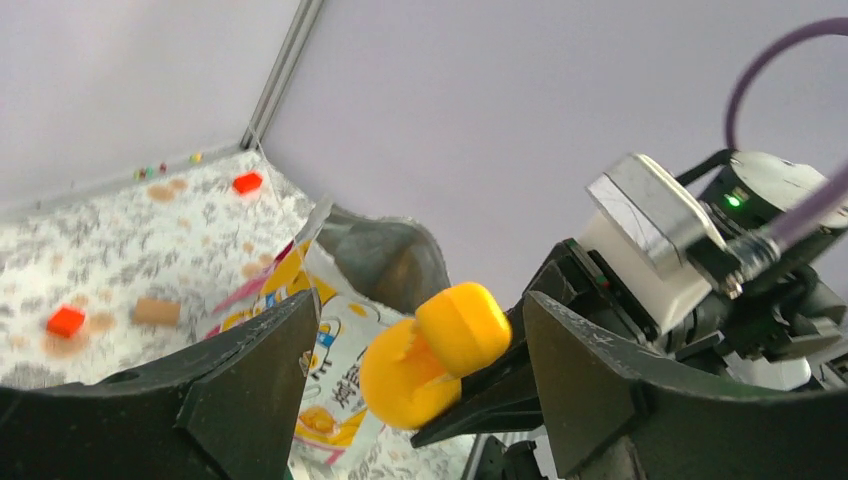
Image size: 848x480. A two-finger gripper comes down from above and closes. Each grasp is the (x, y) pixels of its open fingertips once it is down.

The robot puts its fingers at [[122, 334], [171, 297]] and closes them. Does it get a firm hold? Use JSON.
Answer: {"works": true}

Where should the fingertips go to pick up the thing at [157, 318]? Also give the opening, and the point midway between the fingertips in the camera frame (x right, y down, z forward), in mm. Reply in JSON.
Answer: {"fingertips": [[152, 340], [159, 295]], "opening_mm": 71, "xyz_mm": [-359, 96, 566]}

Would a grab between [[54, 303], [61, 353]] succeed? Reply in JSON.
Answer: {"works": true}

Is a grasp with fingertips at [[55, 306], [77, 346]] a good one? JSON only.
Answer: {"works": true}

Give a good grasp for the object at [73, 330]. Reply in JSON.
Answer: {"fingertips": [[42, 318], [88, 334]]}

